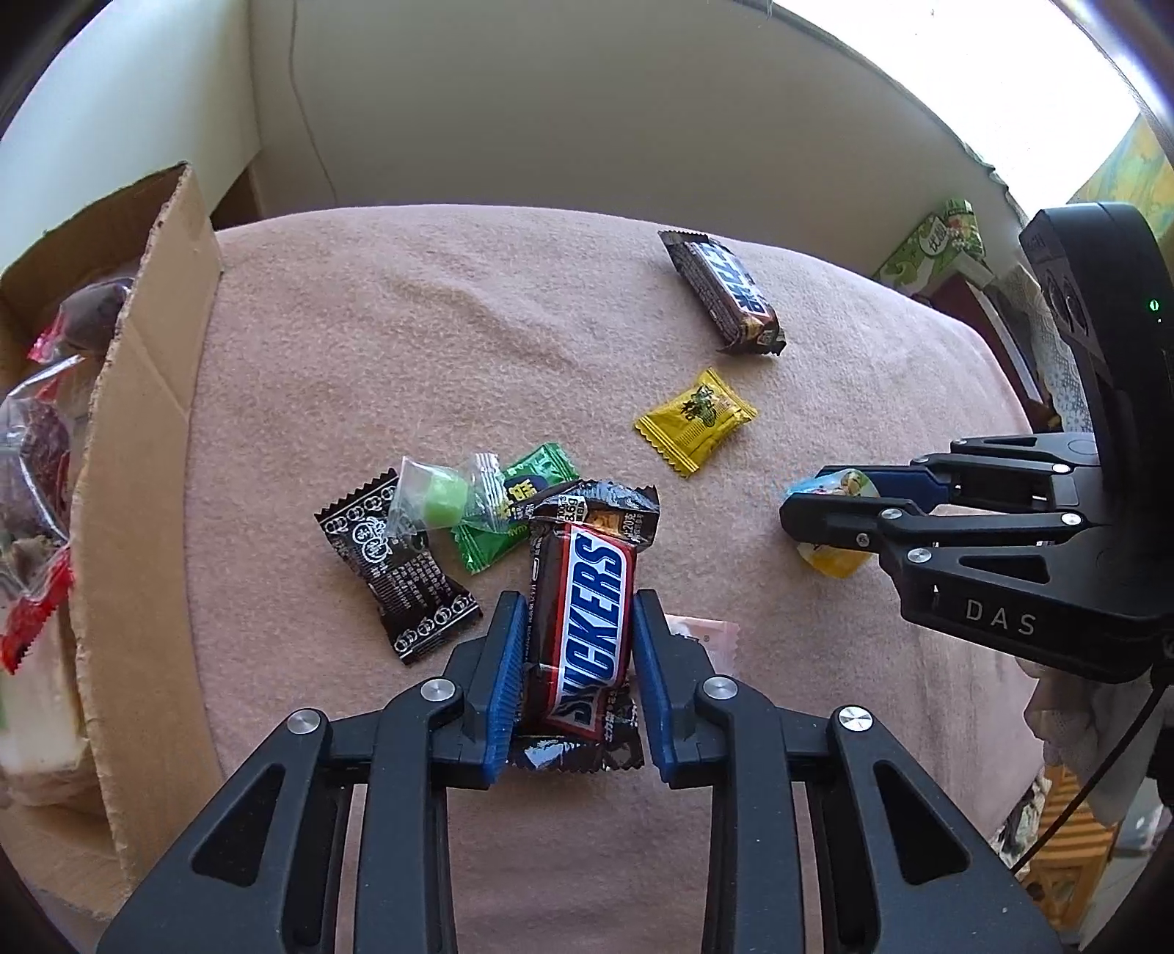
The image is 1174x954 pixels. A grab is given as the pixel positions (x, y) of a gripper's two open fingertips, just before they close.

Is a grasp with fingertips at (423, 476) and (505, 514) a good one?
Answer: No

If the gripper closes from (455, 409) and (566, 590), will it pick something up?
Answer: Yes

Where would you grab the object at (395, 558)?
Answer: [[431, 437], [481, 623]]

